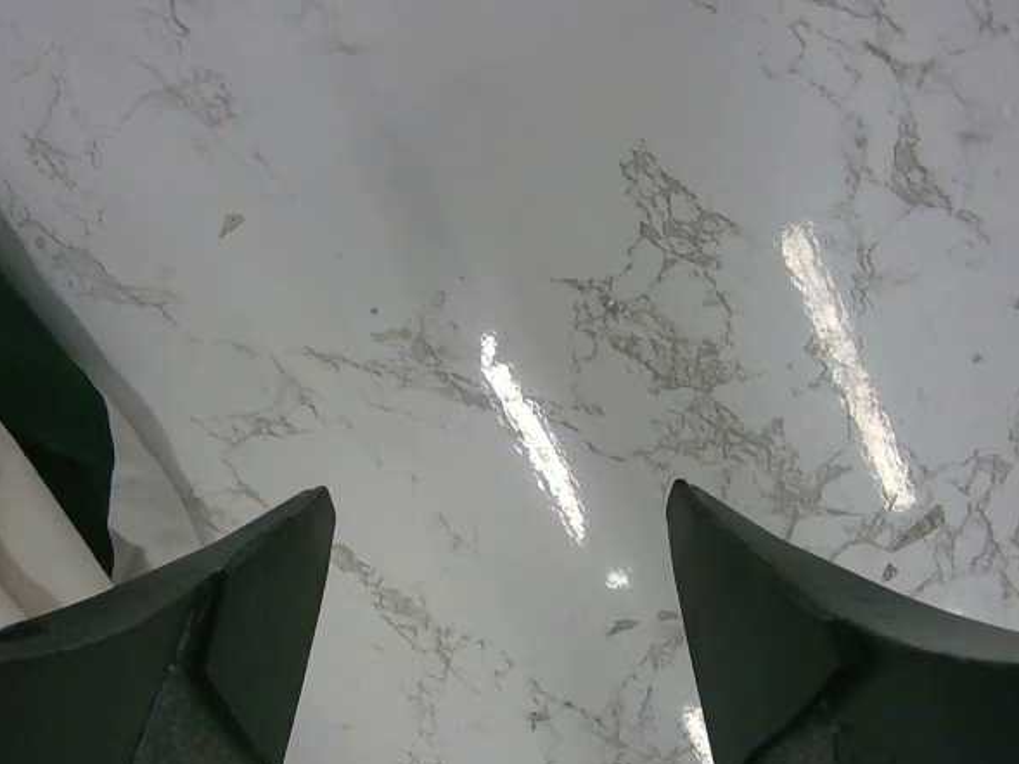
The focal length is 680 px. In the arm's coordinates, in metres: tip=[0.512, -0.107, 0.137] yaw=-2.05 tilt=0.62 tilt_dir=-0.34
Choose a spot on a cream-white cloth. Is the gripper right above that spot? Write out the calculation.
Cream-white cloth: at (4, 519)
Going straight down, the gripper lands at: (531, 384)
Gap right in the picture ≈ -0.181 m
Gap up in the picture ≈ -0.039 m
Picture right, in the arm's axes = (cos(yaw), sin(yaw)) = (cos(-2.05), sin(-2.05)) = (-0.461, -0.887)
Picture up, in the arm's axes = (-sin(yaw), cos(yaw)) = (0.887, -0.461)
Move = gap right × picture right + gap up × picture up = -0.181 × (-0.461, -0.887) + (-0.039) × (0.887, -0.461) = (0.049, 0.179) m
New position = tip + move = (0.512, -0.107) + (0.049, 0.179) = (0.561, 0.072) m
Distance to move = √(0.049² + 0.179²) = 0.186 m
Lined up (within 0.02 m)? 0.186 ≥ 0.02, so no
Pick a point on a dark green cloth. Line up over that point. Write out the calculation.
Dark green cloth: at (4, 350)
Going straight down, the gripper lands at: (531, 384)
Gap right in the picture ≈ -0.187 m
Gap up in the picture ≈ 0.018 m
Picture right, in the arm's axes = (cos(yaw), sin(yaw)) = (cos(-2.05), sin(-2.05)) = (-0.461, -0.887)
Picture up, in the arm's axes = (-sin(yaw), cos(yaw)) = (0.887, -0.461)
Move = gap right × picture right + gap up × picture up = -0.187 × (-0.461, -0.887) + 0.018 × (0.887, -0.461) = (0.102, 0.158) m
New position = tip + move = (0.512, -0.107) + (0.102, 0.158) = (0.614, 0.051) m
Distance to move = √(0.102² + 0.158²) = 0.188 m
Lined up before moving (within 0.02 m)? 0.188 ≥ 0.02, so no
